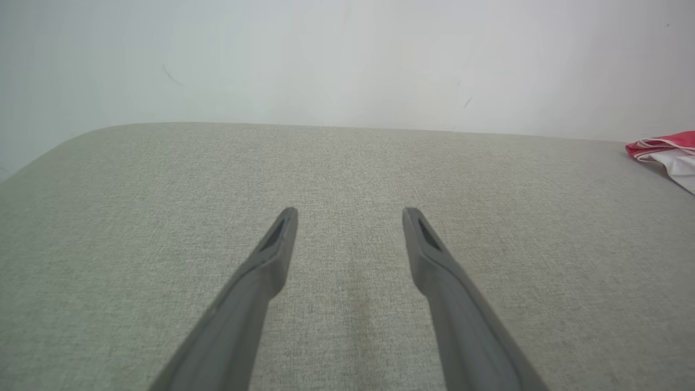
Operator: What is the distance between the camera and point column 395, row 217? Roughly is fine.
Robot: ~21 cm
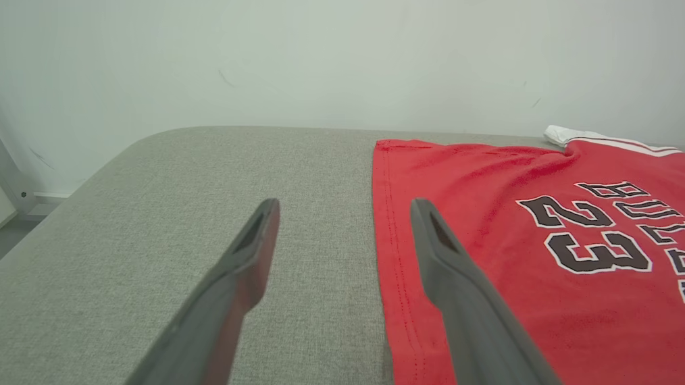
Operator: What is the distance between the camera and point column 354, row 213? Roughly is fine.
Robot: ~29 cm
